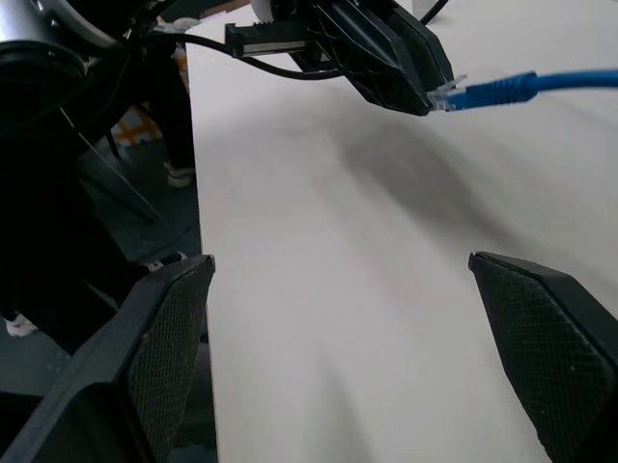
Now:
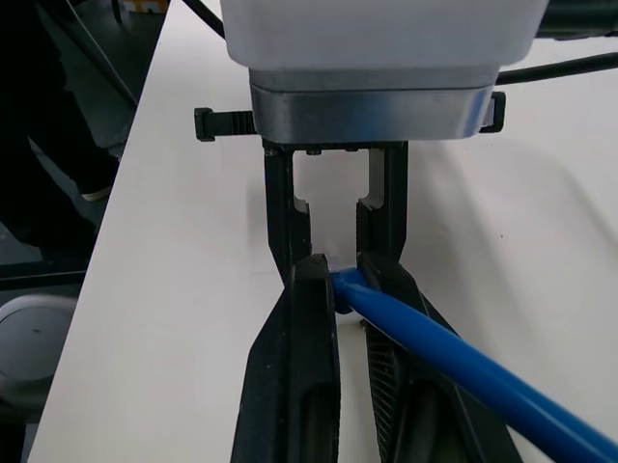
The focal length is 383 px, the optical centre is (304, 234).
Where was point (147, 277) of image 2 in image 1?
[229, 253]
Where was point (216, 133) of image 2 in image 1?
moved
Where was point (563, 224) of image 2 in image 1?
[501, 128]
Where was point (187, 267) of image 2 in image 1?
[255, 238]
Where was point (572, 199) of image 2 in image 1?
[502, 113]
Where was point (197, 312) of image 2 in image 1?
[272, 258]
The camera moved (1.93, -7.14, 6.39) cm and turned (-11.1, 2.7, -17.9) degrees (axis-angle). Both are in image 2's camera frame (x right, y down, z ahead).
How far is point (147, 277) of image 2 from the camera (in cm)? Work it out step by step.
Same point in image 1: (229, 253)
Lens distortion: small
With the camera's turn undone = (229, 253) rotated by (11.1, -2.7, 17.9) degrees = (218, 152)
Disparity in y = 152 - 277 = -125 px
Pixels from centre = 152 - 234 = -82 px
Depth = (focal length * move down - pixels from centre * move ahead) / disparity = (383 * (-7.14) - (-82) * 6.39) / (-125) = (-2734.62 - (-523.98)) / (-125) = -2210.64 / (-125) = 17.7 cm
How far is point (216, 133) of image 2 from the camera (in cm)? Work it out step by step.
Same point in image 1: it moved, so can't triangulate
Depth by eye ~ 14.2 cm
